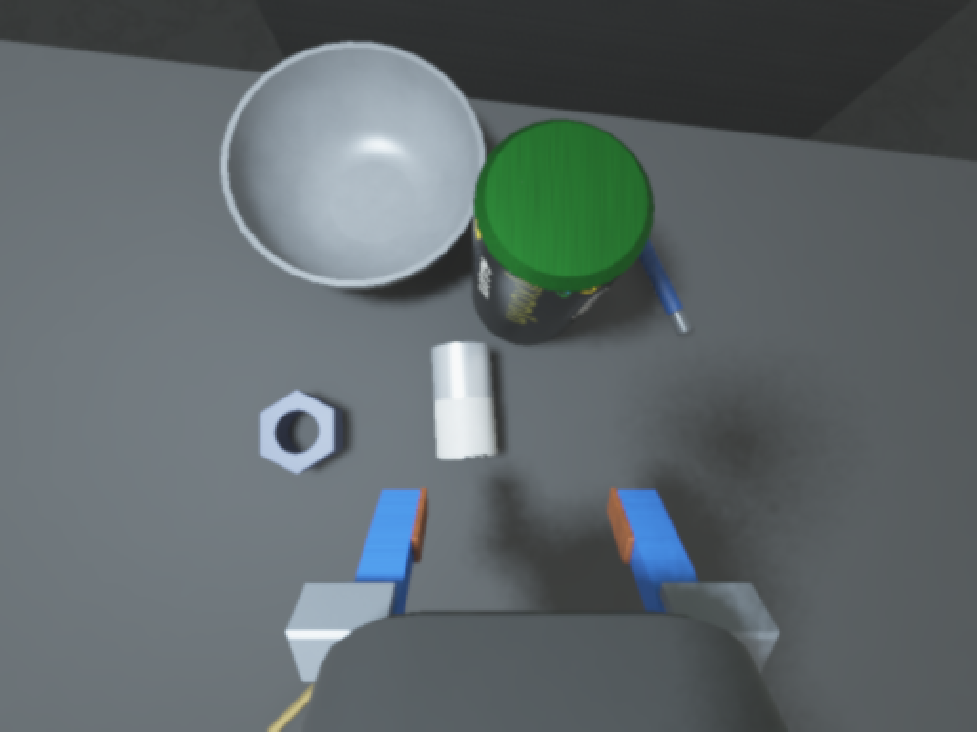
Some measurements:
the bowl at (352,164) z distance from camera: 284 mm
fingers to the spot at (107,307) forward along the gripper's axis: 136 mm
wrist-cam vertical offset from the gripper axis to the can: up 84 mm
